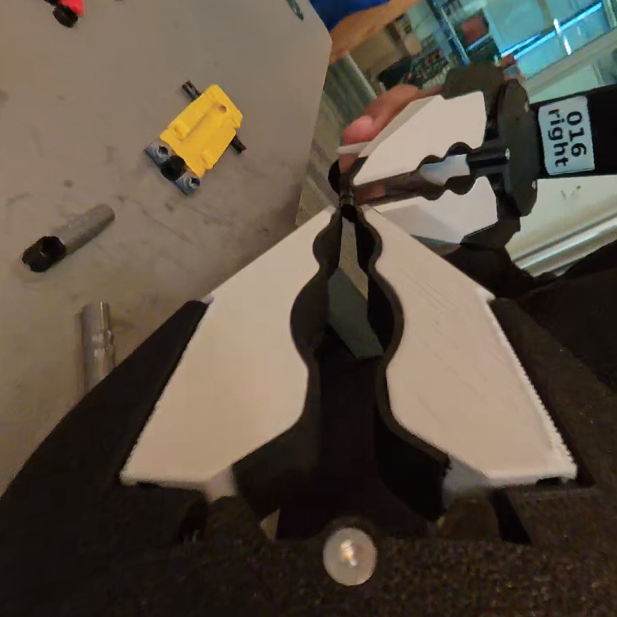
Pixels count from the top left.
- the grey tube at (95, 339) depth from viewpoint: 13.5 cm
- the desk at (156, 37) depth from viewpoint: 22.4 cm
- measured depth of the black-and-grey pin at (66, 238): 13.7 cm
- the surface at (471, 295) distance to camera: 9.4 cm
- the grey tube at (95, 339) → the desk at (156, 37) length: 16.8 cm
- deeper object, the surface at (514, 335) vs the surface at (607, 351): The surface at (607, 351)
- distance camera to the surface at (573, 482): 6.4 cm
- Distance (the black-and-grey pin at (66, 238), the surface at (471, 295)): 11.1 cm
